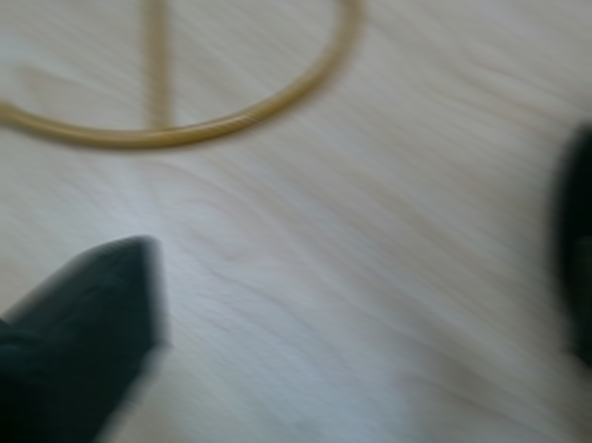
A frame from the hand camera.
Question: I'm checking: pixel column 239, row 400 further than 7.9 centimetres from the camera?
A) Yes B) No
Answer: A) Yes

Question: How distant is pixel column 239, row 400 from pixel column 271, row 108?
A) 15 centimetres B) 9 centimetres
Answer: B) 9 centimetres

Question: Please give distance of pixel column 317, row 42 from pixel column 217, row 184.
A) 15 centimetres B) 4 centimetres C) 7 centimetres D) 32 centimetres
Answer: C) 7 centimetres

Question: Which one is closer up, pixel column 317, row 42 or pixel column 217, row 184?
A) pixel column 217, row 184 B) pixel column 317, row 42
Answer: A) pixel column 217, row 184

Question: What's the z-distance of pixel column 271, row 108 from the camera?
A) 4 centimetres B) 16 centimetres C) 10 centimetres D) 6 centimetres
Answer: B) 16 centimetres

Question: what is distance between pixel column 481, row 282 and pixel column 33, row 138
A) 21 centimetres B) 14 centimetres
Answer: B) 14 centimetres

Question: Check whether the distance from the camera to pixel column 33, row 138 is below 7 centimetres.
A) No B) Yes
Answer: A) No

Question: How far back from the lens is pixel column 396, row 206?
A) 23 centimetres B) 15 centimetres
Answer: B) 15 centimetres

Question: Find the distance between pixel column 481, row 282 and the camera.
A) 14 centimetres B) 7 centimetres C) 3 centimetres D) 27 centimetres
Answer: A) 14 centimetres

